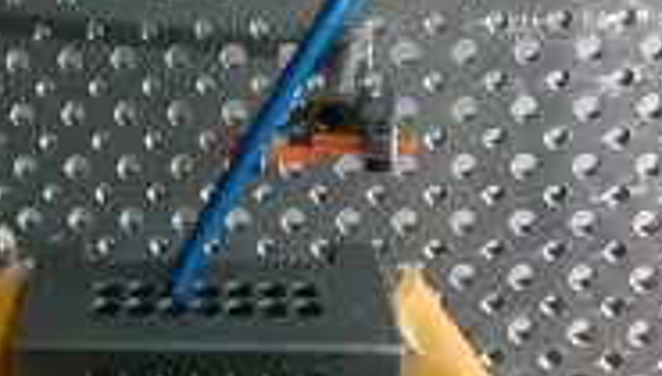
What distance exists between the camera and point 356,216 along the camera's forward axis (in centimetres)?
39.1

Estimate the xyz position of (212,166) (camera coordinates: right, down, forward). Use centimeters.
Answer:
(-4.3, -0.8, 38.9)

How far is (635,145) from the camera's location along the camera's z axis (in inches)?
15.02

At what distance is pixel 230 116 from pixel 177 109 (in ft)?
0.07

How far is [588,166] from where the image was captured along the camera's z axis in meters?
0.38

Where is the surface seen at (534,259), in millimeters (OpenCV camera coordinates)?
(71, 25, 393)

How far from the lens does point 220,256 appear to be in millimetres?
397

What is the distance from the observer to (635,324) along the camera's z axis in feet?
1.30

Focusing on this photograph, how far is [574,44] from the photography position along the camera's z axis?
37.4 centimetres

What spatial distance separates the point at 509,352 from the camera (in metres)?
0.40

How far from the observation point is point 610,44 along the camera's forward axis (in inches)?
14.70

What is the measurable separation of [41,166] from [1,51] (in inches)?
1.76

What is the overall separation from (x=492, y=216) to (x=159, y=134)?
122 mm

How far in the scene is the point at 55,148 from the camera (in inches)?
15.35

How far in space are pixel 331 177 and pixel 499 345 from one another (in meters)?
0.09

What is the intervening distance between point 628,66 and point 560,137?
0.03 m

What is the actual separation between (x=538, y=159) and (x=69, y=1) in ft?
0.57

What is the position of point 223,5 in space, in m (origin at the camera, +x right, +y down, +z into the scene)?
(-0.037, -0.064, 0.375)
